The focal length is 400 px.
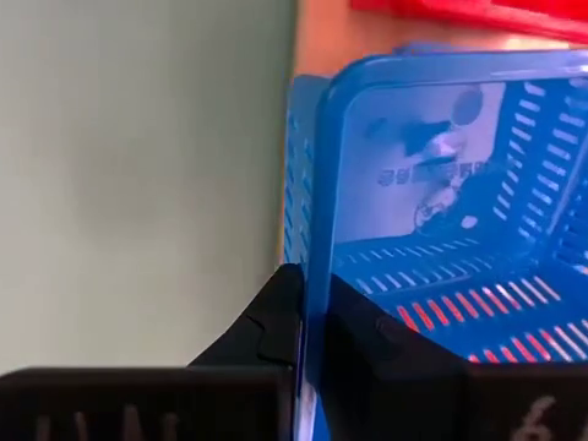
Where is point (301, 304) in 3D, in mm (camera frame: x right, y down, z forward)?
(2, 18, 87)

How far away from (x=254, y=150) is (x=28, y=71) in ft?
0.44

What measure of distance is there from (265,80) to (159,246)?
12.7 cm

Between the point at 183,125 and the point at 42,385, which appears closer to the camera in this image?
the point at 42,385

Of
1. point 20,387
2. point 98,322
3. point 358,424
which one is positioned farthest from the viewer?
point 98,322

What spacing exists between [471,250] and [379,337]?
175 millimetres

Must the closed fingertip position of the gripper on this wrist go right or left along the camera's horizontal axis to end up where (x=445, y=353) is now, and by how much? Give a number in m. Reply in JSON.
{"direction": "right", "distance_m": 0.019}

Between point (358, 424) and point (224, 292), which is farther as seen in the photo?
point (224, 292)

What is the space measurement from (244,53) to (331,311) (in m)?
0.21

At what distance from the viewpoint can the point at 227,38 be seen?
237 mm

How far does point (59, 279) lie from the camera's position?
0.774 ft

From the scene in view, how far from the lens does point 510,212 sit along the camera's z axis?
0.22 m

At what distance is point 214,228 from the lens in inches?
10.50

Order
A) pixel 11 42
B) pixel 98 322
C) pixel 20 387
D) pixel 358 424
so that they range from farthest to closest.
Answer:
pixel 98 322 > pixel 11 42 > pixel 358 424 > pixel 20 387

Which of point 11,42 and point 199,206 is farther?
point 199,206

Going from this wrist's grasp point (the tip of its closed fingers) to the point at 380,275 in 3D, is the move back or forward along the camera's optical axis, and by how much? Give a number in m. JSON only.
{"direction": "forward", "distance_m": 0.092}

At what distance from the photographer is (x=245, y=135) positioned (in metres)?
0.26

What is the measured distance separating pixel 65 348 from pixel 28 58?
0.17 m

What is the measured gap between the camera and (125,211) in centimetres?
24.1

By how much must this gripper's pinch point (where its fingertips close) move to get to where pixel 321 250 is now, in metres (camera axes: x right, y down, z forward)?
(0.001, -0.012, -0.032)

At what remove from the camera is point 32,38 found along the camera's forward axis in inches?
7.81

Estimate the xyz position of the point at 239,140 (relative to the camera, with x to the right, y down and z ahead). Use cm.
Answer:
(-3.6, -5.2, 25.7)

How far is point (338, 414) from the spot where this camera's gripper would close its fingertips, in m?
0.04

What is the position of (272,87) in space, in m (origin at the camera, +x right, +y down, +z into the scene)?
(-0.014, -0.086, 0.256)

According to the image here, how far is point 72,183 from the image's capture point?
225mm

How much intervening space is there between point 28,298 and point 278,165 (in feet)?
0.58

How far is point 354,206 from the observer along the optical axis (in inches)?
7.85
